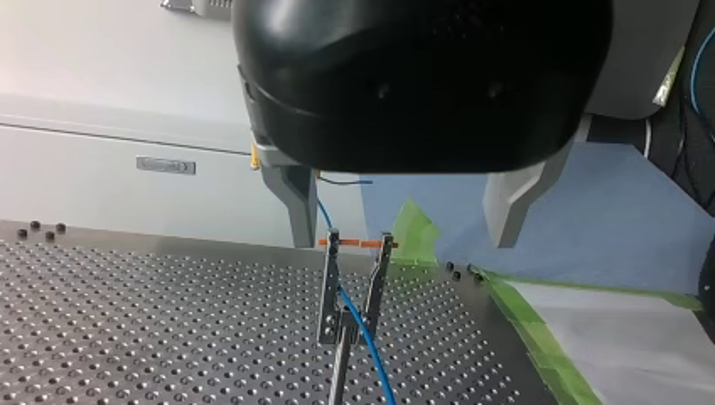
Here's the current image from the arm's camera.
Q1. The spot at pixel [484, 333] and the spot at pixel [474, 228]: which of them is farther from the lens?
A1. the spot at pixel [474, 228]

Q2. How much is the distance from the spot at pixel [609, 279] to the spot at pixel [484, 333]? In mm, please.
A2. approx. 372 mm

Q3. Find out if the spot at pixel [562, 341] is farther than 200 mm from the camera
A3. yep

